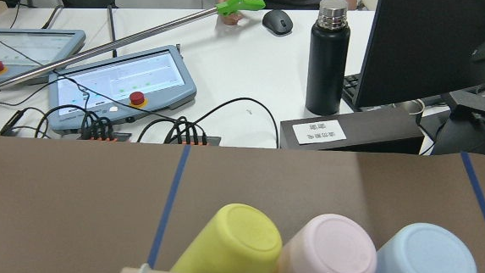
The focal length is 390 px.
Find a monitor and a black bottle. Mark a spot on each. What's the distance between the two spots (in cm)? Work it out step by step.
Monitor: at (443, 33), depth ≈ 53.3 cm
Black bottle: at (331, 31), depth ≈ 68.3 cm
Difference in the image plane ≈ 12.6 cm
Depth difference = 68.3 - 53.3 = 15.0 cm
Distance = sqrt(difference in the image plane^2 + depth difference^2) = sqrt(12.6^2 + 15.0^2) = 19.6 cm
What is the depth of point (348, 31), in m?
0.696
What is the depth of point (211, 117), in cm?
79.9
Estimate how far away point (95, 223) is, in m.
0.490
